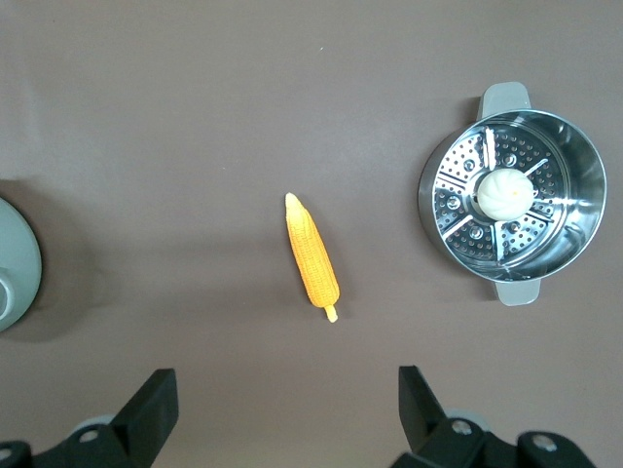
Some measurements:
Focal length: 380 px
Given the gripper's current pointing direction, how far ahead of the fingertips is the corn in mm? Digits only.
402

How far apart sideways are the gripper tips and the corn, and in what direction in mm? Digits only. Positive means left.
-16

